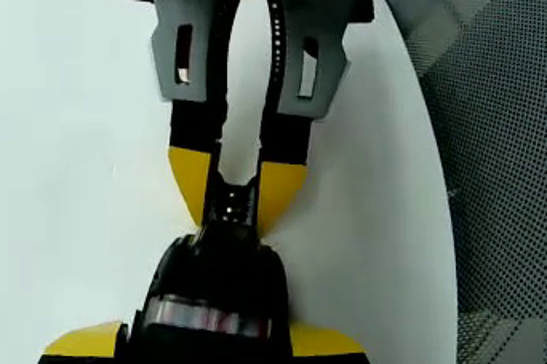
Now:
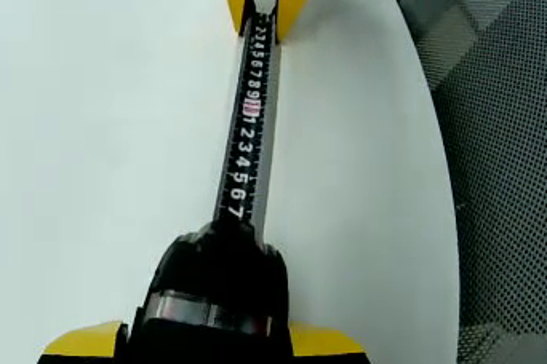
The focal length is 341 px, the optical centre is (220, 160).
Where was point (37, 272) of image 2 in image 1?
[34, 280]
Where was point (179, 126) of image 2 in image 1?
hidden
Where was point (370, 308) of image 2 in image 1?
[369, 303]
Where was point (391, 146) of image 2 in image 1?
[382, 142]
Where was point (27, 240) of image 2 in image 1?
[23, 248]
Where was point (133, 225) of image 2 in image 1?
[130, 230]
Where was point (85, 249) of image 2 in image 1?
[82, 256]
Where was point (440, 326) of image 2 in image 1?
[439, 317]
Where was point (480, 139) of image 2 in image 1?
[470, 133]
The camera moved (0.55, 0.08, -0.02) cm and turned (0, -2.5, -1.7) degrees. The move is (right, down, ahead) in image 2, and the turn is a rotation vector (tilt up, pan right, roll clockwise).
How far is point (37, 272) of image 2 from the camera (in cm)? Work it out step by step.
In image 1: (34, 280)
Lens distortion: too large to triangulate
Depth ≈ 17.3 cm
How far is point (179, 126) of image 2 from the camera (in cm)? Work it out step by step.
In image 1: hidden, so can't triangulate
Depth ≈ 22.2 cm
